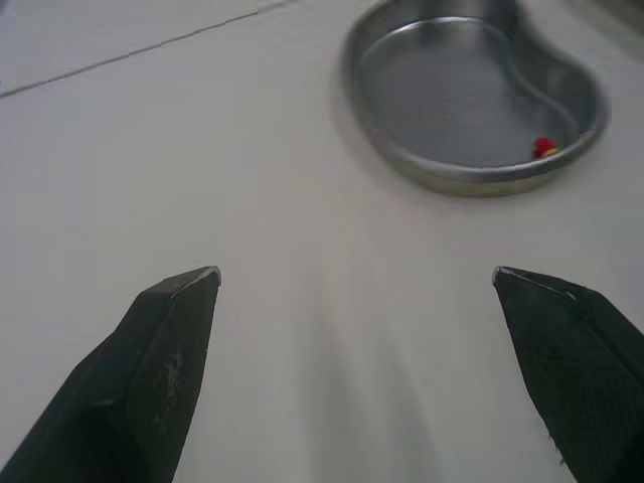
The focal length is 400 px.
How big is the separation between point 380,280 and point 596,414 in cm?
12.1

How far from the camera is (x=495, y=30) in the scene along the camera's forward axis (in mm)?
266

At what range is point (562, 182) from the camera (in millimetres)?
193

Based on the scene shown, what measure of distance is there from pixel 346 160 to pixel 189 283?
6.19 inches

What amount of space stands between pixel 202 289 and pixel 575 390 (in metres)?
0.075

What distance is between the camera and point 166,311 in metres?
0.068

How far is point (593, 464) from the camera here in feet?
0.211

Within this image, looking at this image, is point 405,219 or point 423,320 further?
point 405,219

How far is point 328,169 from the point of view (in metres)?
0.222

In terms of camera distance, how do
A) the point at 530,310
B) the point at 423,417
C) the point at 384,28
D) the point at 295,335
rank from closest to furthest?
the point at 530,310, the point at 423,417, the point at 295,335, the point at 384,28

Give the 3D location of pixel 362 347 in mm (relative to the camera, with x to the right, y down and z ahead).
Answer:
(17, 45, 170)

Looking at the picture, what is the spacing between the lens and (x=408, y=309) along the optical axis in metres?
0.173

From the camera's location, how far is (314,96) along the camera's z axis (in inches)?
10.20

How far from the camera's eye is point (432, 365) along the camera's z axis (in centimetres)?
15.9

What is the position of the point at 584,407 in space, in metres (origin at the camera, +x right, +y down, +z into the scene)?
(0.044, 0.028, 0.066)

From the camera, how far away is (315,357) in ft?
0.559

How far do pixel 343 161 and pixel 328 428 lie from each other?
137 millimetres

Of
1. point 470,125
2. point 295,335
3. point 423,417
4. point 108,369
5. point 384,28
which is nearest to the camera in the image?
point 108,369

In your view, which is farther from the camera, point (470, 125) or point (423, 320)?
point (470, 125)

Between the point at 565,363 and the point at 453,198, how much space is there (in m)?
0.137

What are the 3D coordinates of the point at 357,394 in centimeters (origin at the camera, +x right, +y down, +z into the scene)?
(1.4, 6.2, 16.0)

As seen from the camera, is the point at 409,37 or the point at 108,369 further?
the point at 409,37

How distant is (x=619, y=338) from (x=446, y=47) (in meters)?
0.252
